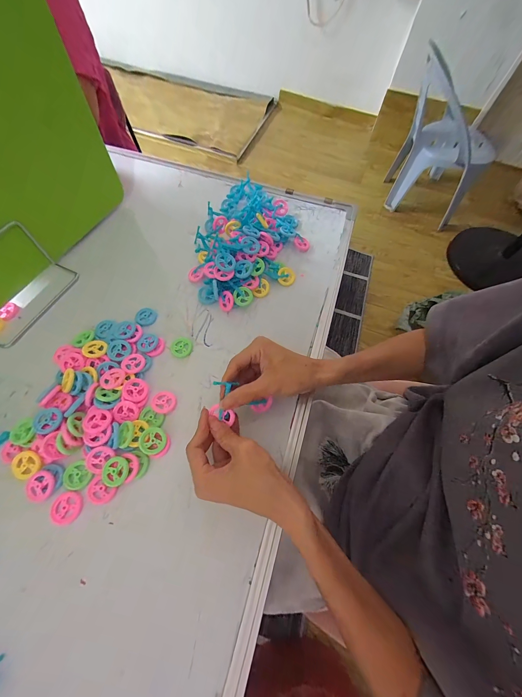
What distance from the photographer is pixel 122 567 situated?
25.8cm

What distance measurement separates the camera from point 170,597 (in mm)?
250

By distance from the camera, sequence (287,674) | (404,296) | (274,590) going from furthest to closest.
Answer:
(404,296)
(287,674)
(274,590)

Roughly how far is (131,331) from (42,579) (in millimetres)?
273

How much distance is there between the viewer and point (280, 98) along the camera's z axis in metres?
1.542

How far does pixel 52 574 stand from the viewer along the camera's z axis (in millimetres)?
251

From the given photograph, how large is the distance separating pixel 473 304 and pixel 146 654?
50.2 cm

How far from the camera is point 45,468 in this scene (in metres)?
0.285

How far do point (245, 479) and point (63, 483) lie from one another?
8.15 inches

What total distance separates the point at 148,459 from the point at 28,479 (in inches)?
4.94

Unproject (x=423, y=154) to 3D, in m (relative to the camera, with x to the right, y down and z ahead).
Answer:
(0.700, -0.834, 1.112)

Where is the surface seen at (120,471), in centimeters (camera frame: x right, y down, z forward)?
(-15.5, 13.6, 28.6)

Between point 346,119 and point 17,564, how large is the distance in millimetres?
2061

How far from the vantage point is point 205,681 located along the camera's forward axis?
0.727 feet

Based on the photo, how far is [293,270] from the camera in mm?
441

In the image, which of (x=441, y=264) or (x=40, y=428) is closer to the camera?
(x=40, y=428)

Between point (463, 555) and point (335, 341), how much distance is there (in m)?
0.807

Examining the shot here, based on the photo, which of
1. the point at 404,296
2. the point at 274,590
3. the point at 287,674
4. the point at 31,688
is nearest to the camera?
the point at 31,688

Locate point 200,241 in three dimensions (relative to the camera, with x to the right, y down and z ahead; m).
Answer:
(-0.104, -0.184, 0.448)

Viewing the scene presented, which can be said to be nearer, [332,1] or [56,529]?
[56,529]

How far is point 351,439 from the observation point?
16.99 inches

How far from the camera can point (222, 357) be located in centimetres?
36.7

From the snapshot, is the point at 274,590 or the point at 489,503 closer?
the point at 489,503
